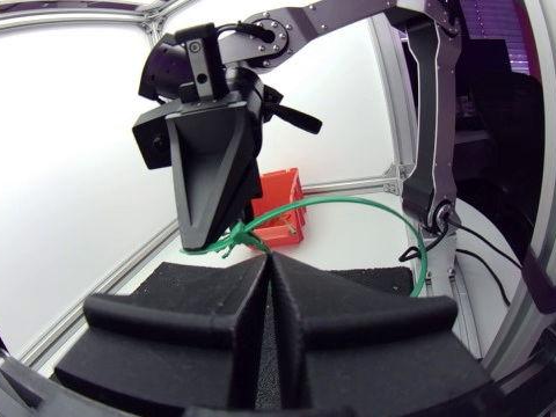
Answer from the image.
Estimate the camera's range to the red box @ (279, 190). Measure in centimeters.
74.3 centimeters
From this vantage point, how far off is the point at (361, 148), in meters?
0.731 meters
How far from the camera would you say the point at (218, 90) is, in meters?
0.138 meters
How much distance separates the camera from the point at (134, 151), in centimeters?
72.0 centimeters
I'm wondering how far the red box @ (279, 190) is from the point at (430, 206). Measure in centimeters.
48.1 centimeters
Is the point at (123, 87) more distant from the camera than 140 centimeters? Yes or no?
no
